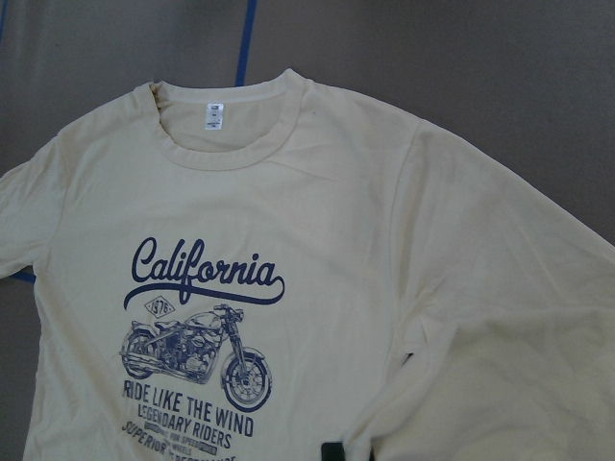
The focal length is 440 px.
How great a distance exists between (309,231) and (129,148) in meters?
0.240

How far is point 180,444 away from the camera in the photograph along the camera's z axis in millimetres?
423

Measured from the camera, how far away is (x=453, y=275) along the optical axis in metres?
0.333

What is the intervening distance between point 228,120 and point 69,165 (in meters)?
0.222

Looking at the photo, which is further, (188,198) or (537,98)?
(188,198)

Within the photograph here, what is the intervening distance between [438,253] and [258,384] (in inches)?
7.71

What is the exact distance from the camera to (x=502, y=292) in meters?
0.323

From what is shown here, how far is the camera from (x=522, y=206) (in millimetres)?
324

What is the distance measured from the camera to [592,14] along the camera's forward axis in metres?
0.322

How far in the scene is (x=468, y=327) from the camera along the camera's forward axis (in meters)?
0.317

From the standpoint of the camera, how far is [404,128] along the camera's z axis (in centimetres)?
36.4

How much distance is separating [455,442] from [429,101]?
10.15 inches

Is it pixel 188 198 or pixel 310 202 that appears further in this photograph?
pixel 188 198

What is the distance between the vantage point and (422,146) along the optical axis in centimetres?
35.6

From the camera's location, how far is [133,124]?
490mm

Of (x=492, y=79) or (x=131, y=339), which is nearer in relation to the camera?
(x=492, y=79)

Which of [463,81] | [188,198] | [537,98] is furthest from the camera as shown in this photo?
[188,198]

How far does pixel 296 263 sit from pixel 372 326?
8.6 centimetres

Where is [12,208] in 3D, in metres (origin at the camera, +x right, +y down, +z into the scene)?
(-0.374, -0.025, 0.559)

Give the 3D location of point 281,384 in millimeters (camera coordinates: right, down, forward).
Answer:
(-24, 136, 388)

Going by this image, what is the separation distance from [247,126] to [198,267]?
14.6cm

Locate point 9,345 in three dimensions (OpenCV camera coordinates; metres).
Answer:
(-0.365, 0.142, 0.539)

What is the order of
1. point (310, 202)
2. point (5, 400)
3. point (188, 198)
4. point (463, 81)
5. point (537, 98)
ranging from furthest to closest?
point (5, 400)
point (188, 198)
point (310, 202)
point (463, 81)
point (537, 98)
